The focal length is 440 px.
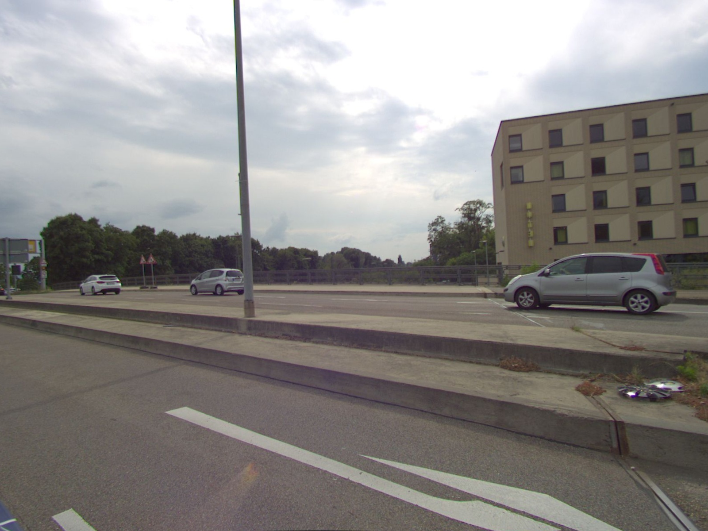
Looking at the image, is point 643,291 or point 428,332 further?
point 643,291

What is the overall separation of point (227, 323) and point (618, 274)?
372 inches

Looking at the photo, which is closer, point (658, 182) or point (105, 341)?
point (105, 341)

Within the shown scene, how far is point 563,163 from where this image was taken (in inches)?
1553

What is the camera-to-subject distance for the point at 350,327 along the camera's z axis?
289 inches

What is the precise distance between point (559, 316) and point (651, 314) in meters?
2.13

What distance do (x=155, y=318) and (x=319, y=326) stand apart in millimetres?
5617

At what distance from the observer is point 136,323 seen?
435 inches

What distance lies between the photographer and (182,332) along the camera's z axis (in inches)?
362

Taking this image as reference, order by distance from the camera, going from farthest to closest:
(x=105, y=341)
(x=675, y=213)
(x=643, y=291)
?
(x=675, y=213)
(x=643, y=291)
(x=105, y=341)

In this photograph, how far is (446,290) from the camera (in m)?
21.3

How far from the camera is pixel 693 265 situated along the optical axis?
417 inches

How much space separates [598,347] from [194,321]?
7915 millimetres

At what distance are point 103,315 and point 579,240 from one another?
37.6m

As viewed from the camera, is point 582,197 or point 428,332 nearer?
point 428,332

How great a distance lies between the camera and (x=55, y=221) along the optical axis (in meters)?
66.1

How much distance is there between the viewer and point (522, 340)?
222 inches

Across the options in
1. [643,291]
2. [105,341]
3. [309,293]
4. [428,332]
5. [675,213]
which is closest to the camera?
[428,332]

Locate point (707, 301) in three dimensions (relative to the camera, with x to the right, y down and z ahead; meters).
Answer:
(7.79, 0.76, 10.40)

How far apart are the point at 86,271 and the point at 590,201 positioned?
2746 inches

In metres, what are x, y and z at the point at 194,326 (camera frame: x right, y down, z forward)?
(-3.66, 1.36, 9.83)

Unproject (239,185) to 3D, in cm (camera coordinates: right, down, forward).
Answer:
(-241, -163, 906)

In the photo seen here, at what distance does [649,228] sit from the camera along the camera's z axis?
3797 cm
